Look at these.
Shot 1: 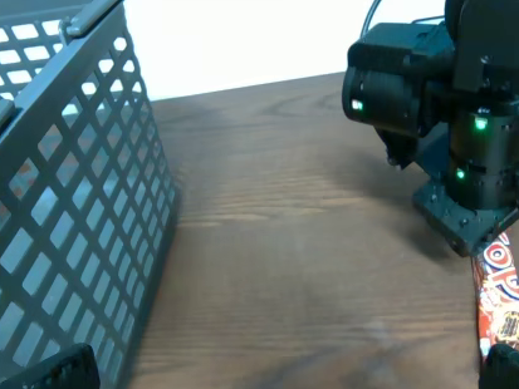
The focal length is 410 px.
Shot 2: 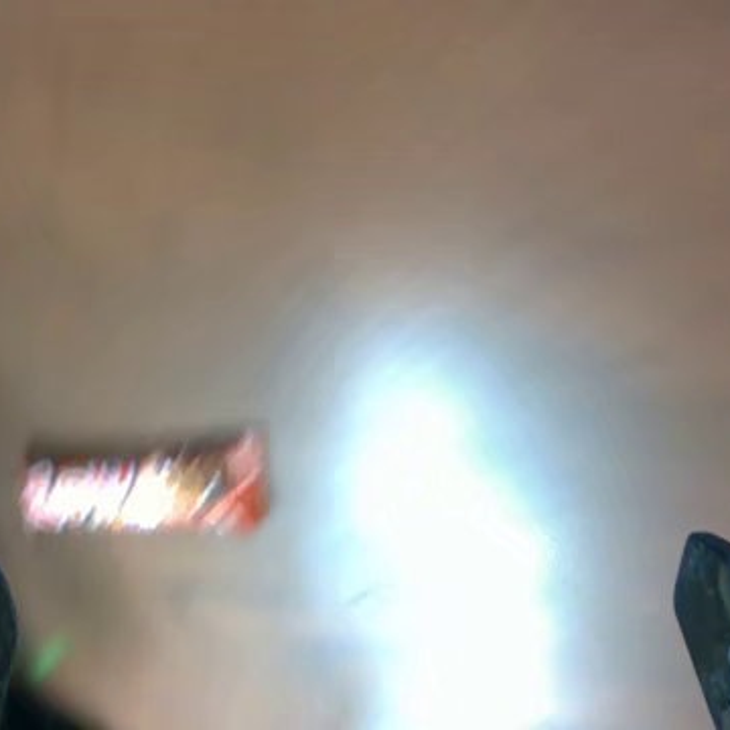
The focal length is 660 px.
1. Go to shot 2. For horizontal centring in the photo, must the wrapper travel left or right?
right
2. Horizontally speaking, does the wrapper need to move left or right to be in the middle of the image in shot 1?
left
